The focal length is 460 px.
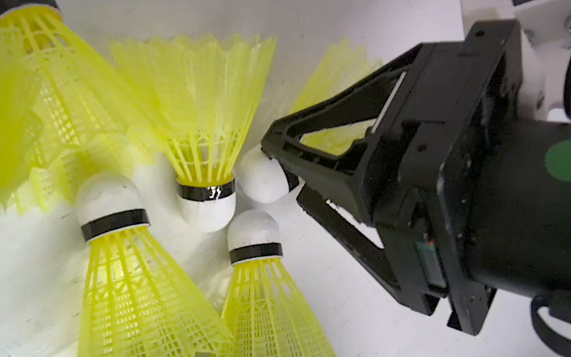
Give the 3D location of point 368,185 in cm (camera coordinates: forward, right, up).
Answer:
(15.5, 2.7, -0.3)

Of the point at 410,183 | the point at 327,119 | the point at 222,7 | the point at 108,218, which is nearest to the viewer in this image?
the point at 410,183

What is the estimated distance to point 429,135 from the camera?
14.6 centimetres

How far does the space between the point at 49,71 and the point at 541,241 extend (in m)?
0.162

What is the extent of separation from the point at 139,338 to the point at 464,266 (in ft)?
0.378

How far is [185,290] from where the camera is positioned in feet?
0.578

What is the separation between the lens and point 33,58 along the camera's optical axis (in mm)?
153

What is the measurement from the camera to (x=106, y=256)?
171 mm

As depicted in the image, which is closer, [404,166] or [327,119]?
[404,166]

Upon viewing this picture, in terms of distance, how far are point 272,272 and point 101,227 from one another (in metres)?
0.079

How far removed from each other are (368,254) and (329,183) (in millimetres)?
29

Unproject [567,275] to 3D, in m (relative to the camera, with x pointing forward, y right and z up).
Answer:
(0.135, 0.084, -0.028)

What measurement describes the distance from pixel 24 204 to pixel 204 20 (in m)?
0.112

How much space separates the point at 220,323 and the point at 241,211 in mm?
66

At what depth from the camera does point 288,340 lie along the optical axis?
0.195m

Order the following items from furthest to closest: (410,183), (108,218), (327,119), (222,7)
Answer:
(222,7)
(327,119)
(108,218)
(410,183)

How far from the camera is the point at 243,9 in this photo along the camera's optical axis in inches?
9.48

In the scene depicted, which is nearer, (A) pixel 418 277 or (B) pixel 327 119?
(A) pixel 418 277

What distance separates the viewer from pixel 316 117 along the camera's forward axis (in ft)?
0.670

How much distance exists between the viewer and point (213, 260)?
225 mm

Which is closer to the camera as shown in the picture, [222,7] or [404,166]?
[404,166]

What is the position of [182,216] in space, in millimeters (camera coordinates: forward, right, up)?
(217, -49, -18)

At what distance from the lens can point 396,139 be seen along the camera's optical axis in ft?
0.509
